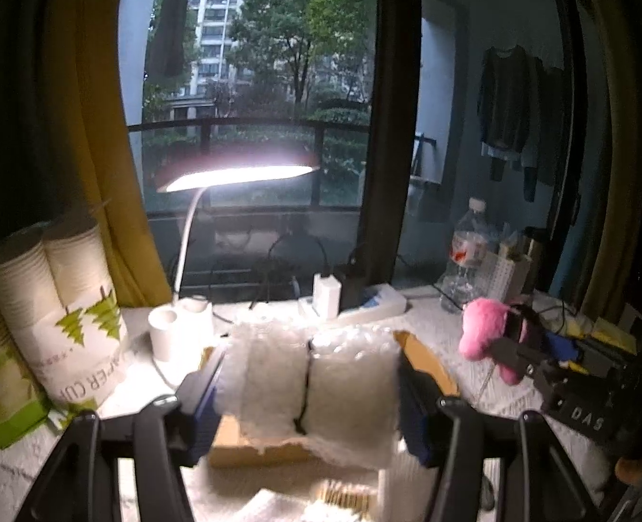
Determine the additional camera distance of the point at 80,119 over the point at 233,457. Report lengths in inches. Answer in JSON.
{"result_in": 1.3}

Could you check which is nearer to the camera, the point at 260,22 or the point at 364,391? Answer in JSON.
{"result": "point at 364,391"}

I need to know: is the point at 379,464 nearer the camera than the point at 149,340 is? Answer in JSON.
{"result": true}

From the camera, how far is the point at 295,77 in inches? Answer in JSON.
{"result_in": 18.6}

